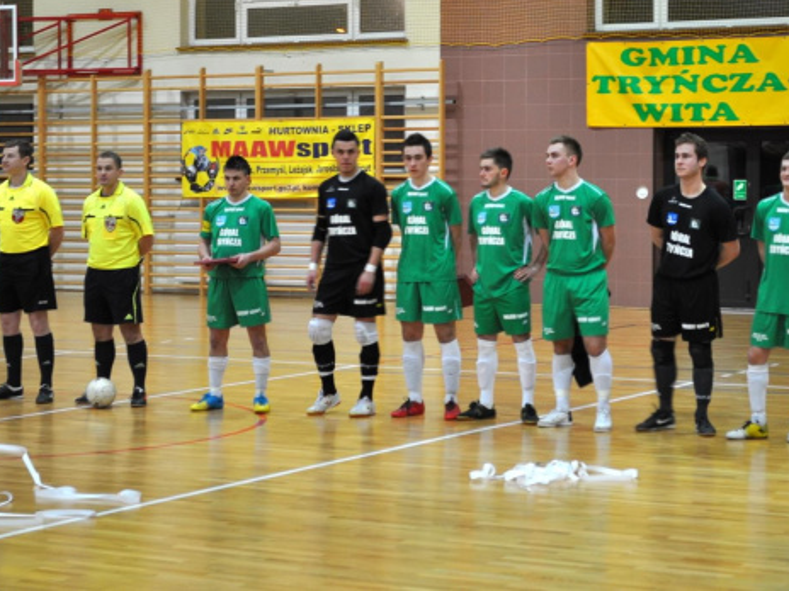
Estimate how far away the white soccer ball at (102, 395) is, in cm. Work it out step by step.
Edges: (100, 377), (100, 408)
Real size ≈ 21.4 cm
Size in pixels = 408 - 377 = 31 px
Focal length ≈ 1310 px
Depth = focal length · real size / size in pixels = 1310 · 21.4 / 31 = 904.3 cm
